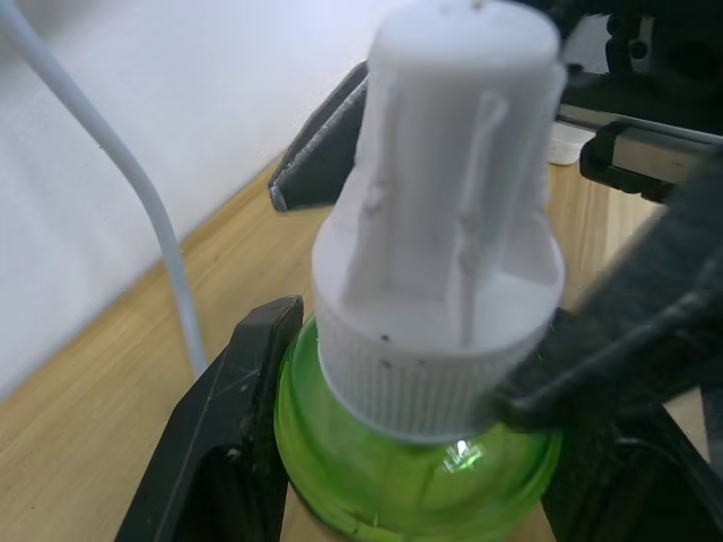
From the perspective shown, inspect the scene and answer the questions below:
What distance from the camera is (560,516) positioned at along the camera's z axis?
67 millimetres

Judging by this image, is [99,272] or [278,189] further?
[99,272]

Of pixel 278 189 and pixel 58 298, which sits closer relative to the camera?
pixel 278 189

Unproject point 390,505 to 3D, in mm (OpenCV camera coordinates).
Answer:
(4, 33, 61)

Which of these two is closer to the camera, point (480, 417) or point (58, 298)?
point (480, 417)

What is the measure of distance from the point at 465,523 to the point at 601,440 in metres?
0.022

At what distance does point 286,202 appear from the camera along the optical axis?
3.03 inches

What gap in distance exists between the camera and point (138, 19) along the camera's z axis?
0.631ft

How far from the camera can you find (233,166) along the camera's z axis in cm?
29.5

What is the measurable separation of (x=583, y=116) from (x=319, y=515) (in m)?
0.101

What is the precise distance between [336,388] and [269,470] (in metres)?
0.017

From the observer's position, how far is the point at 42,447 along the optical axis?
0.578ft

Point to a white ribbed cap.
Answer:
[451,203]

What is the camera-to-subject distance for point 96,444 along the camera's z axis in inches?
7.02

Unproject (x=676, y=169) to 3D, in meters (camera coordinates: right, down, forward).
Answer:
(0.069, -0.021, 0.095)

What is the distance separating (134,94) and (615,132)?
19.7 cm

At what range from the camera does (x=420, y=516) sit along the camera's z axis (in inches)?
2.39

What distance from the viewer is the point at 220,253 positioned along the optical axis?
256mm

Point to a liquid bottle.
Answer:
(419, 462)
